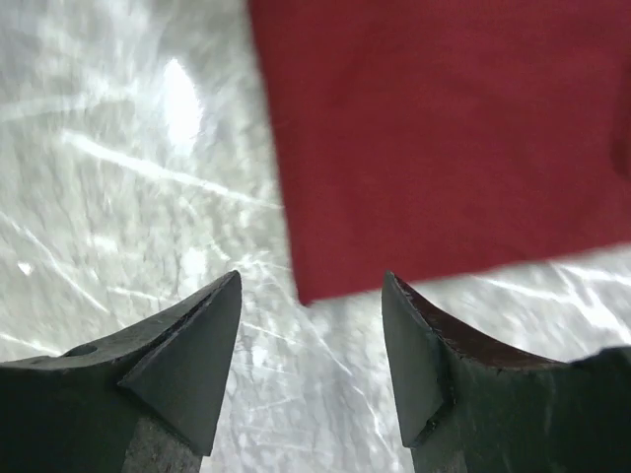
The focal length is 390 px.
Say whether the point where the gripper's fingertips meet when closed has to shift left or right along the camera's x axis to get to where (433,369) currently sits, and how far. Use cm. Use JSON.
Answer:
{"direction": "right", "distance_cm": 2.7}

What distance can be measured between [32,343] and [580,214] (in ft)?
1.12

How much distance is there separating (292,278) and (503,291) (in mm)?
133

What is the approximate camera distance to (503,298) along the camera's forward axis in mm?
245

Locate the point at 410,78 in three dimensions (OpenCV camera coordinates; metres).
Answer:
(0.050, -0.090, 0.221)

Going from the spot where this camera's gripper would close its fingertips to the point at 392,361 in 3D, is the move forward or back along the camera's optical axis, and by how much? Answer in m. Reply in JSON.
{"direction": "back", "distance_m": 0.025}

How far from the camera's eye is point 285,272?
237 millimetres

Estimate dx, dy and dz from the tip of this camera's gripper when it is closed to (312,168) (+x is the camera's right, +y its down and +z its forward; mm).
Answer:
(-1, -57, 76)

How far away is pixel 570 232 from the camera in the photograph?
0.23 m

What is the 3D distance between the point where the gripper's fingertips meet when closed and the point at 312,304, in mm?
94

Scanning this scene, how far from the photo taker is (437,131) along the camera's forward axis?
0.735 ft

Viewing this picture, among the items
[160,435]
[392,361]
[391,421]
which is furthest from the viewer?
[391,421]

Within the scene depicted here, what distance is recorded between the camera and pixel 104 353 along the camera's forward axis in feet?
0.24

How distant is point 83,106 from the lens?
222 millimetres

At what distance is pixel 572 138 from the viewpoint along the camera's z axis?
223 millimetres

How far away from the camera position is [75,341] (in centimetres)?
23.6

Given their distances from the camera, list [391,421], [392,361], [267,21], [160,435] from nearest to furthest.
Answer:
[160,435], [392,361], [267,21], [391,421]

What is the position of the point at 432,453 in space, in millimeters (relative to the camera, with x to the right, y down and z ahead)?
(23, 46, 80)

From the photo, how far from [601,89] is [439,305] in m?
0.16

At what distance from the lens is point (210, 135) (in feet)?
0.74

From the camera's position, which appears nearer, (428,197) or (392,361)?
(392,361)

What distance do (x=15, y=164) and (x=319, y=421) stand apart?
24.1cm

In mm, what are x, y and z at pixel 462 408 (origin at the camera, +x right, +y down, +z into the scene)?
(22, 28, 62)

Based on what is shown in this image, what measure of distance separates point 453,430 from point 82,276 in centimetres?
23.6

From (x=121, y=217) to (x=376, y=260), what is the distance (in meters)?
0.15
